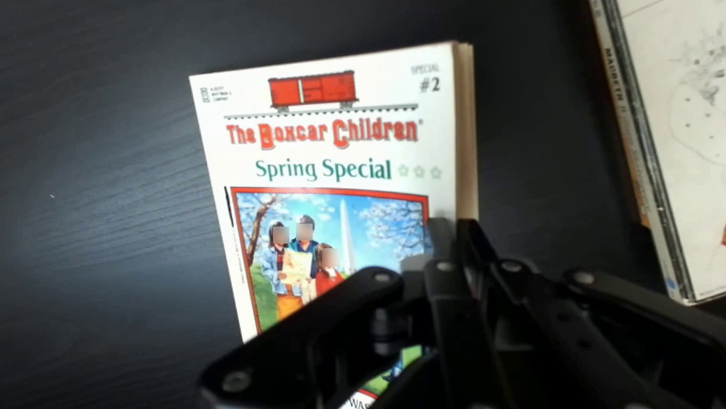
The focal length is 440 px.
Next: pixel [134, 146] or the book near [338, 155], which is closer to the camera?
the book near [338, 155]
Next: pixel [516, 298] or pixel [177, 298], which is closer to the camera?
pixel [516, 298]
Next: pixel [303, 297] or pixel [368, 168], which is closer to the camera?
pixel [368, 168]
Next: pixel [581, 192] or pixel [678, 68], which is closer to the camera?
pixel [678, 68]
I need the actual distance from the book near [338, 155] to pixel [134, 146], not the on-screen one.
12.5 centimeters
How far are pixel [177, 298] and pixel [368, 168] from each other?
15.7 centimeters
